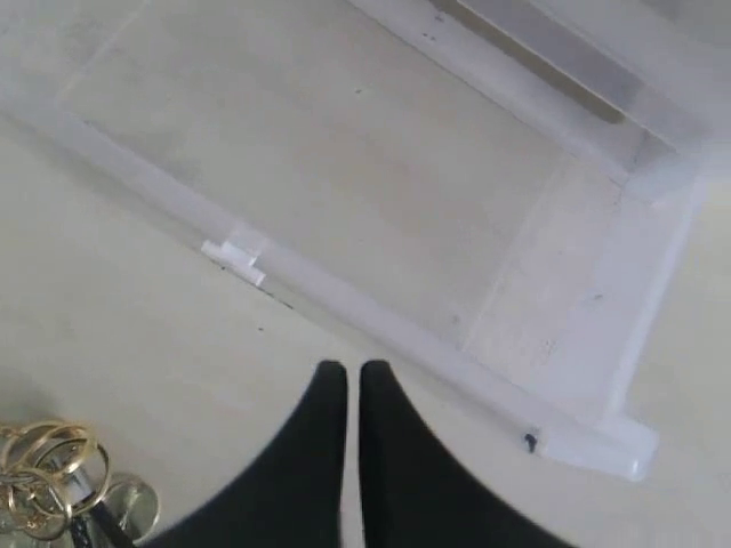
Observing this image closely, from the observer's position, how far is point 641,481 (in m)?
0.285

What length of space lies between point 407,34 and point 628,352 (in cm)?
21.2

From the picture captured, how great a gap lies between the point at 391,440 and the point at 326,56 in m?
0.265

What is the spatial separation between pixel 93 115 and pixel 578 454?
293 mm

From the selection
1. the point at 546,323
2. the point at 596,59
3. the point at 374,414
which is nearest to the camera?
the point at 374,414

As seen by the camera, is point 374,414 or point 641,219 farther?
point 641,219

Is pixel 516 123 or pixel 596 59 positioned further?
pixel 516 123

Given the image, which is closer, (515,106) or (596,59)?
(596,59)

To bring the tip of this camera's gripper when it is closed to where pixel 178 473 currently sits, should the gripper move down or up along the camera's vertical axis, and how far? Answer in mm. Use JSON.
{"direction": "down", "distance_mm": 66}

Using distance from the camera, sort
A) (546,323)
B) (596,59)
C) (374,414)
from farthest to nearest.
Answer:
(546,323) → (596,59) → (374,414)

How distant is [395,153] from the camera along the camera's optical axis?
0.305m

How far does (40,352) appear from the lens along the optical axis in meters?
0.249

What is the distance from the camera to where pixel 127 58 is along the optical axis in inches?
11.41

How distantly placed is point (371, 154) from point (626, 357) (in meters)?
0.173

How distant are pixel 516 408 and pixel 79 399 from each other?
204 millimetres

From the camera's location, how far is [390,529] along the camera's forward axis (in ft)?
0.207

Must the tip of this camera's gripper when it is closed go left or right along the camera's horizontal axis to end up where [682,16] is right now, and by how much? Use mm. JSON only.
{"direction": "right", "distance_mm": 120}

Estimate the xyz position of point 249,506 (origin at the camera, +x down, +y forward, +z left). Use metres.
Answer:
(0.030, 0.066, 0.013)

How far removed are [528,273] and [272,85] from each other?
0.558ft

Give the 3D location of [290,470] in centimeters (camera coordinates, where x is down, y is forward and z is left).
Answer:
(2.9, 7.5, 1.0)

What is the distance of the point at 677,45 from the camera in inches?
8.83

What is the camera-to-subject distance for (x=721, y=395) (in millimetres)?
305

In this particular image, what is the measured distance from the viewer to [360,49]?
0.317 metres

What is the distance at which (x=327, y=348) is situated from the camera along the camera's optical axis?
0.272 meters

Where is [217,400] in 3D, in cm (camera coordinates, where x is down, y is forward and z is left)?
(6.8, 25.8, 6.6)

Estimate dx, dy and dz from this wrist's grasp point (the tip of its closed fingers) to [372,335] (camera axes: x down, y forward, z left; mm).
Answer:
(10, 158, -5)

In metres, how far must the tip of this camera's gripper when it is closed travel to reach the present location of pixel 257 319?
0.158
